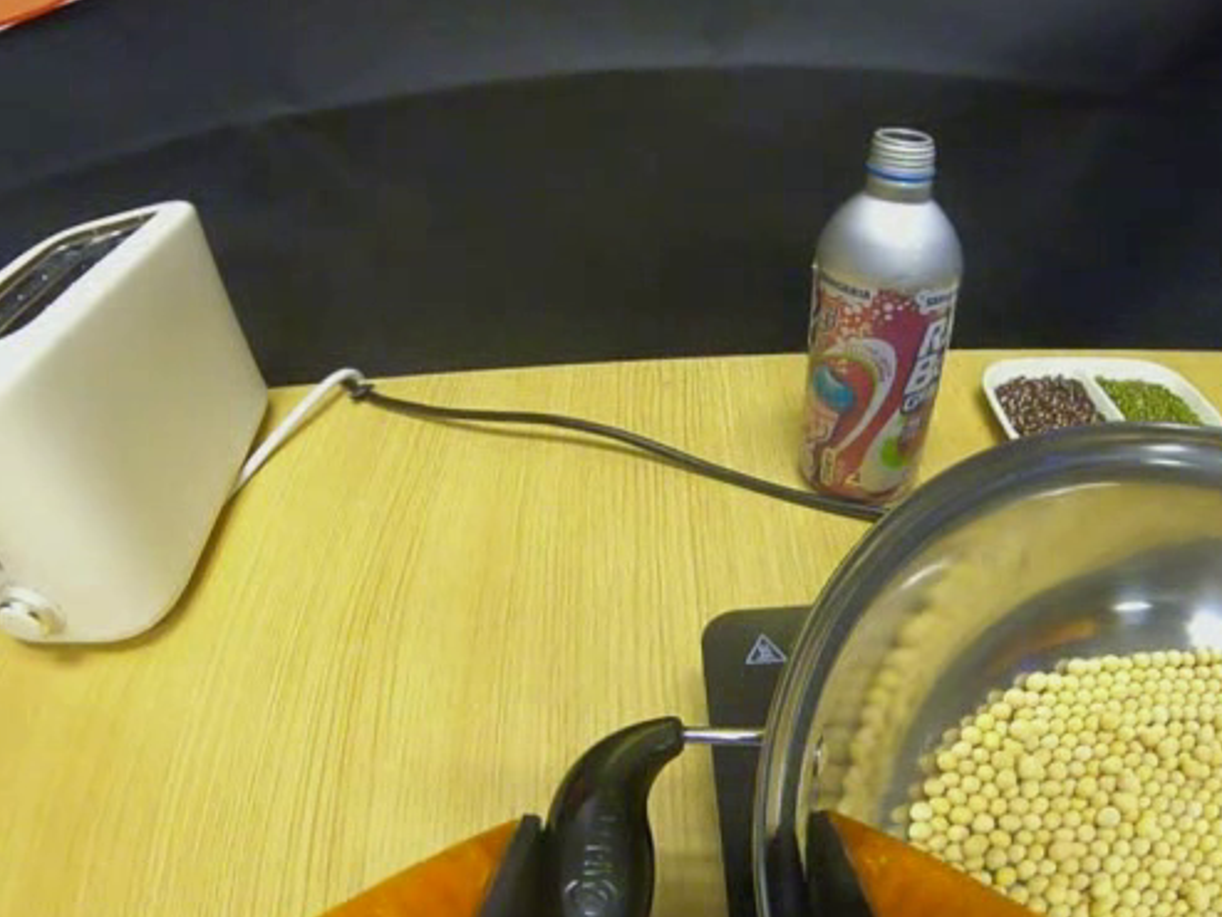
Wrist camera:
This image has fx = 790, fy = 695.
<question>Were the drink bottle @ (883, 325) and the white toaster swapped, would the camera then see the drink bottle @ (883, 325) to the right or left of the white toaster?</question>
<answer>left</answer>
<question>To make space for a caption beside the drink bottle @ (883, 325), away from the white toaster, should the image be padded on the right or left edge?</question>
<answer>right</answer>
